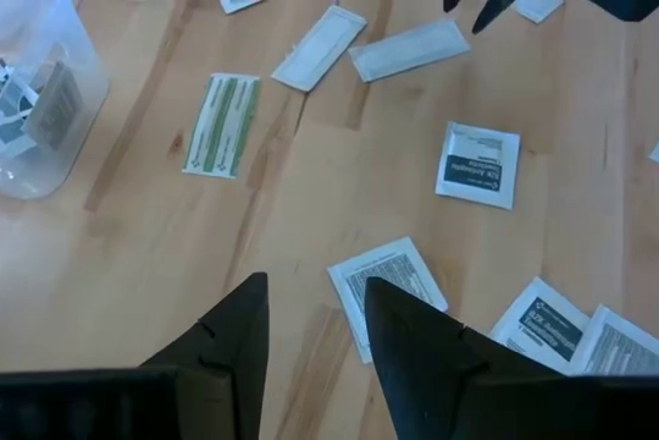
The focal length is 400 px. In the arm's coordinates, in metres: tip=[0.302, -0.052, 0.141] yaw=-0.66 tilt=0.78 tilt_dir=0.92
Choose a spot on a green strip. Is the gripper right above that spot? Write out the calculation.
Green strip: at (217, 126)
Spot straight below the gripper: (306, 352)
Error right in the image: about -0.063 m
Error up in the image: about 0.161 m
Image right, in the arm's axes = (cos(yaw), sin(yaw)) = (cos(-0.66), sin(-0.66)) = (0.790, -0.613)
Image up, in the arm's axes = (-sin(yaw), cos(yaw)) = (0.613, 0.790)
Move = error right * image right + error up * image up = -0.063 * (0.790, -0.613) + 0.161 * (0.613, 0.790) = (0.049, 0.166) m
Target = tip + move = (0.302, -0.052) + (0.049, 0.166) = (0.351, 0.114) m
Length of the move = sqrt(0.049^2 + 0.166^2) = 0.173 m
Lined up (within 0.02 m)? 0.173 >= 0.02, so no
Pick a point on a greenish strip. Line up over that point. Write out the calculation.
Greenish strip: at (212, 77)
Spot straight below the gripper: (306, 352)
Error right in the image: about -0.070 m
Error up in the image: about 0.206 m
Image right, in the arm's axes = (cos(yaw), sin(yaw)) = (cos(-0.66), sin(-0.66)) = (0.790, -0.613)
Image up, in the arm's axes = (-sin(yaw), cos(yaw)) = (0.613, 0.790)
Move = error right * image right + error up * image up = -0.070 * (0.790, -0.613) + 0.206 * (0.613, 0.790) = (0.071, 0.206) m
Target = tip + move = (0.302, -0.052) + (0.071, 0.206) = (0.373, 0.154) m
Length of the move = sqrt(0.071^2 + 0.206^2) = 0.218 m
Lined up to begin with (within 0.02 m)? 0.218 >= 0.02, so no
